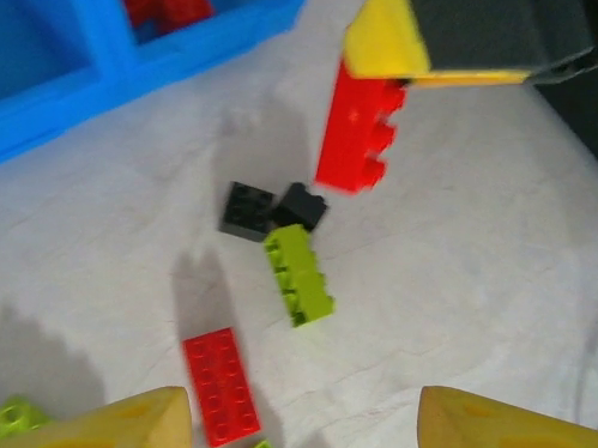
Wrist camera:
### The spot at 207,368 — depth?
27.4 centimetres

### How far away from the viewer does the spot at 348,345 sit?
32.8 centimetres

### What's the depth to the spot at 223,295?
31.3 centimetres

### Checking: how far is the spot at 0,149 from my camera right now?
27.0 centimetres

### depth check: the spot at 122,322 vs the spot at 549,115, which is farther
The spot at 549,115

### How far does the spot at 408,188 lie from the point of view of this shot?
39.2 centimetres

